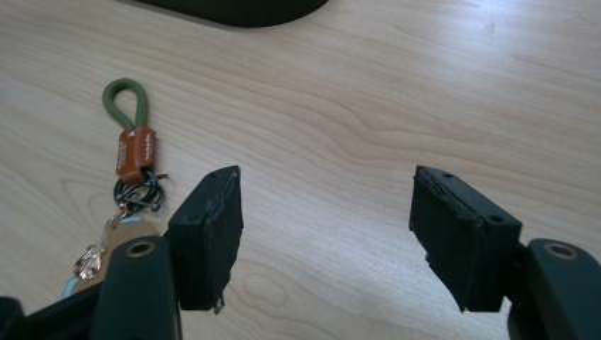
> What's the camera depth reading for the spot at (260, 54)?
255 millimetres.
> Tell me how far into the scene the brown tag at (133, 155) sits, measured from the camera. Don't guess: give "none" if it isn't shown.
199 millimetres.
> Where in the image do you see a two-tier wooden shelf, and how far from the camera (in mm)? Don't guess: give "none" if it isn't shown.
none
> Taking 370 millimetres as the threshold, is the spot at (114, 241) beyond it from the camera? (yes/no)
No.
